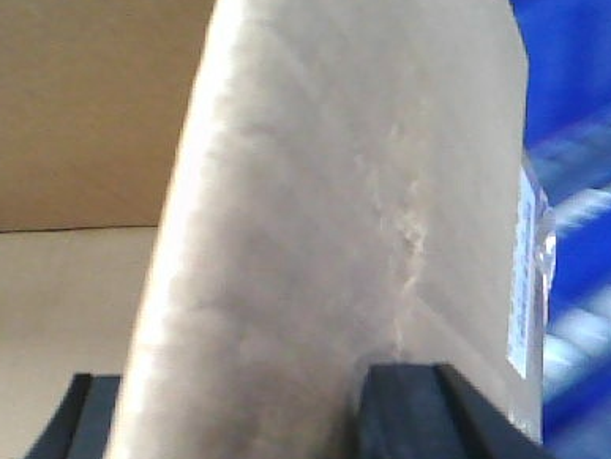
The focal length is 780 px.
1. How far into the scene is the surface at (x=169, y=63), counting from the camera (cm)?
27.1 cm.
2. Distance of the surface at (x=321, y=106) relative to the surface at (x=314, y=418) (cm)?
4.0 cm.
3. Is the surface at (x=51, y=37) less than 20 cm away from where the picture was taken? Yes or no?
No.
